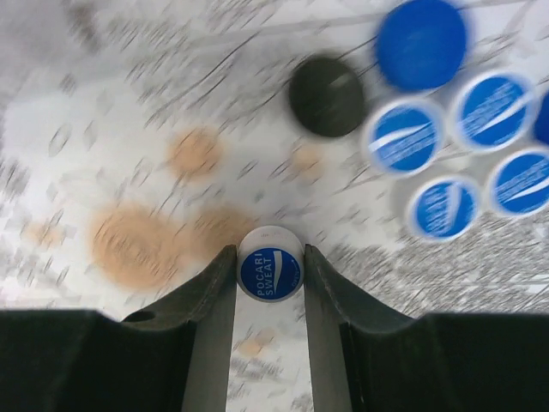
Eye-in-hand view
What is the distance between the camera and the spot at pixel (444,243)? ~15.3 cm.
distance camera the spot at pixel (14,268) ~16.2 cm.
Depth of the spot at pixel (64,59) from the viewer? ~12.4 cm.
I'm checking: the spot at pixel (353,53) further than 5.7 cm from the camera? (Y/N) Y.
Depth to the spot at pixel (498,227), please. ~14.9 cm.
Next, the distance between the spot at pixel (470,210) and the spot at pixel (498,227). ~3.2 cm.
